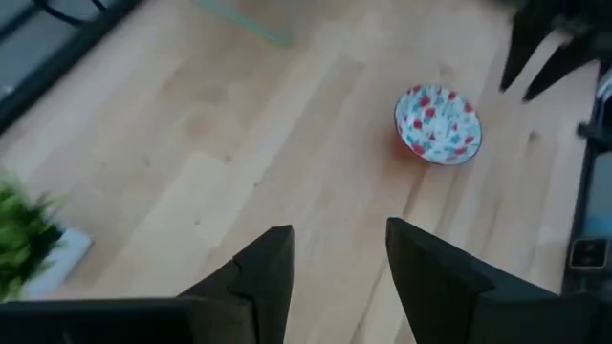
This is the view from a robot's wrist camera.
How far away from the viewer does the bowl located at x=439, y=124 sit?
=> 436 mm
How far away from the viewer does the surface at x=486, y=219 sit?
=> 424 mm
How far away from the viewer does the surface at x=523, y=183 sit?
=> 451 mm
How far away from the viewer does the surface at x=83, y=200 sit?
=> 361 mm
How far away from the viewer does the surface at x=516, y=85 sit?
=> 512 mm
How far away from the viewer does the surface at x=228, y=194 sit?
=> 387 mm
